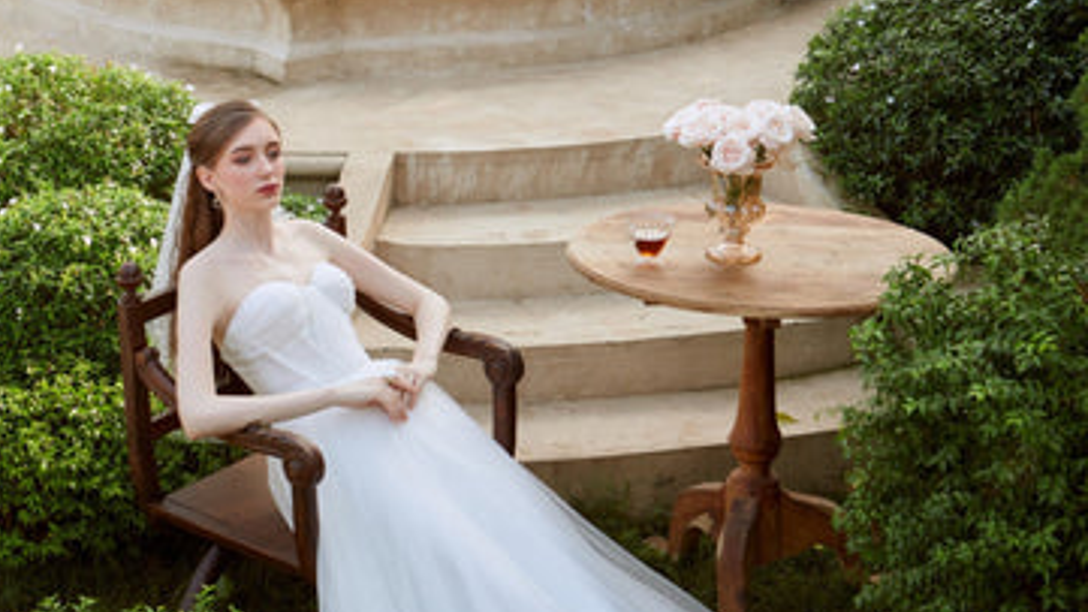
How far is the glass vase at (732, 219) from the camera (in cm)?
591.8
